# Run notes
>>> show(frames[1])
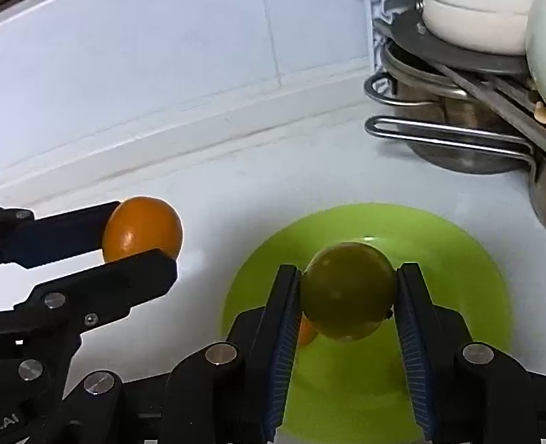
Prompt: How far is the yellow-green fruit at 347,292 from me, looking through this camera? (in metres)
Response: ~0.108 meters.

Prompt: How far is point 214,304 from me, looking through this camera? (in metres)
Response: ~0.357 meters.

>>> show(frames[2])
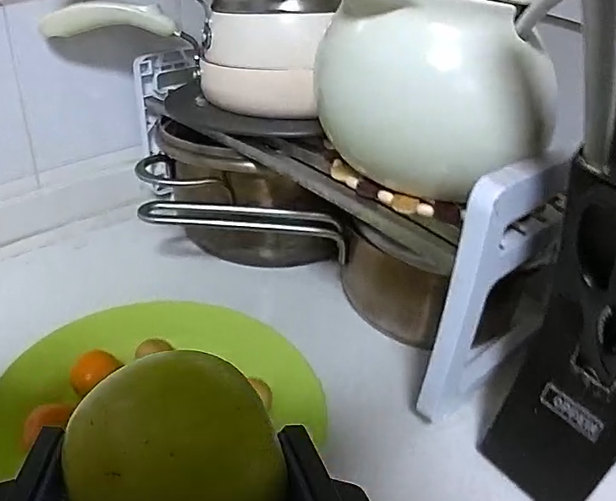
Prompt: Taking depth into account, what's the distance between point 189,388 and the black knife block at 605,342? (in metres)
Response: ~0.222 meters.

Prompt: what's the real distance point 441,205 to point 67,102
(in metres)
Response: ~0.387 meters.

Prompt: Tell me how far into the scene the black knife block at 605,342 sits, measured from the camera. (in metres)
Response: ~0.229 meters.

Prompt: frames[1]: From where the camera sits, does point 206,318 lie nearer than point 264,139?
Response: Yes.

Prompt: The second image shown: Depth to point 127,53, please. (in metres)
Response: ~0.497 meters.

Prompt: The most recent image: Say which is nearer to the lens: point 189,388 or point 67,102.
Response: Point 189,388.

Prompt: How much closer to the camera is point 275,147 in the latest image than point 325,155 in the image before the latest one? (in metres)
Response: 0.080 meters.

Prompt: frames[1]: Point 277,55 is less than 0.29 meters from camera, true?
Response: No.

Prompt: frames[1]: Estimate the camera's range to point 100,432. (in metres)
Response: ~0.062 meters.

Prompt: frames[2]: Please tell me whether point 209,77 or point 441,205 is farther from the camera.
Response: Point 209,77.

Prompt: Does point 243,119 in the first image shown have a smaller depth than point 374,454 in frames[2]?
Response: No.

